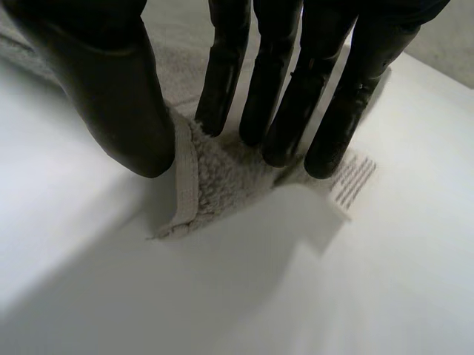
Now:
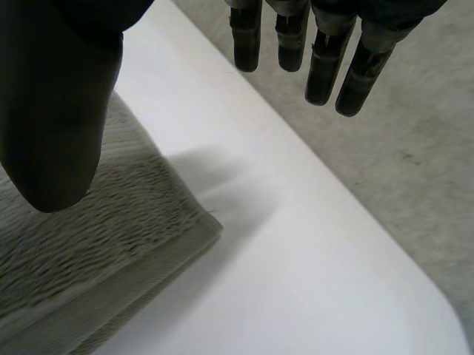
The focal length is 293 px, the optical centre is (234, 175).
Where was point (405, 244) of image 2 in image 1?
out of view
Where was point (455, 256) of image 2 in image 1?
out of view
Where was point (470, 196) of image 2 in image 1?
out of view
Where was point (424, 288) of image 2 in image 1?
out of view
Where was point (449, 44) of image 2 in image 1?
out of view
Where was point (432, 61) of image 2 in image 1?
out of view
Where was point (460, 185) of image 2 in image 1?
out of view
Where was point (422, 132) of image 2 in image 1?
out of view
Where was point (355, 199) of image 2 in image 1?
[438, 71]
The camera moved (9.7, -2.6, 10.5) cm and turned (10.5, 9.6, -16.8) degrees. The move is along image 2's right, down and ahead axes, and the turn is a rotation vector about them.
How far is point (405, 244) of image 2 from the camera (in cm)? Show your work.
Same point in image 1: out of view, so can't triangulate
Depth by eye ≈ 49.3 cm
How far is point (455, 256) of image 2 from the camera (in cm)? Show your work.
Same point in image 1: out of view, so can't triangulate
Depth by eye ≈ 46.2 cm
